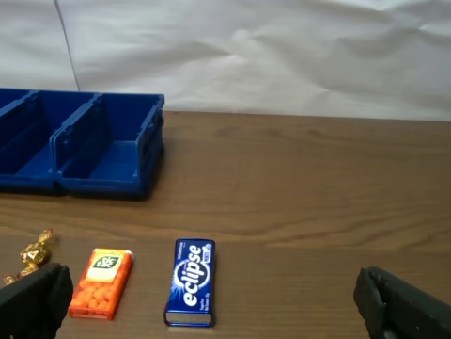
Q: Would the hand remain short of the blue box at (190, 294) following a 20 cm forward move along its axis?
(A) Yes
(B) No
A: B
Q: How far is the orange box at (101, 280) from the tool's pointing line, up or down, in the wrist camera image?
(A) 13.5 cm up
(B) 13.5 cm down
A: B
Q: Sideways distance, fingertips to the orange box at (101, 280)?
(A) 10.3 cm to the right
(B) 10.3 cm to the left
A: B
Q: Is the orange box at (101, 280) beyond where the jaws end up after a 7 cm advance along their pointing direction?
(A) Yes
(B) No
A: A
Q: Is the blue box at (190, 294) on the gripper's right or left side?
(A) left
(B) right
A: A
Q: Hand frame: the blue box at (190, 294)'s up/down offset from the tool axis?
(A) 13.2 cm up
(B) 13.2 cm down
A: B
